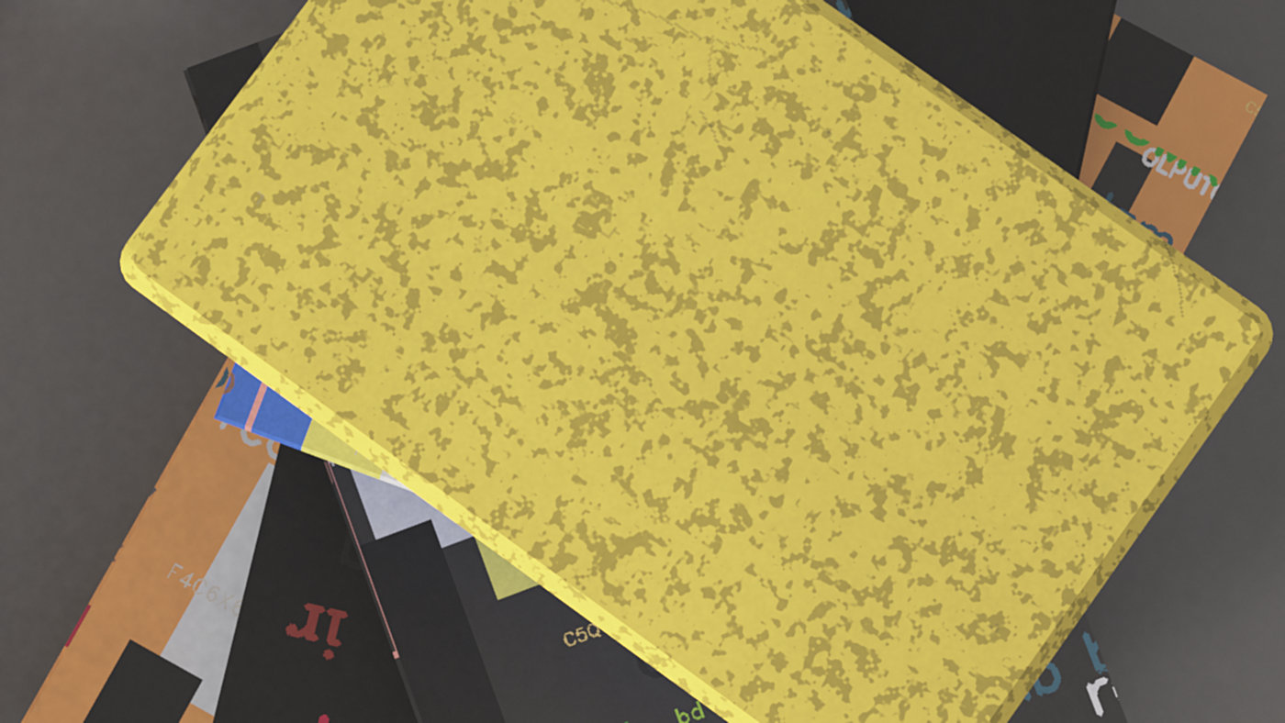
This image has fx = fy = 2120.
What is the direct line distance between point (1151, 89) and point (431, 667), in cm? 18.9 cm
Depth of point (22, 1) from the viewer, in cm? Estimated at 45.8 cm.
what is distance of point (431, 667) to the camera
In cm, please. Roughly 40.3 cm.
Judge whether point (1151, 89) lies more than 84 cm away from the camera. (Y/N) N
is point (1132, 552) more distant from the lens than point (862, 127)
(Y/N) Y
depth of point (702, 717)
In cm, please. I'd say 40.2 cm.
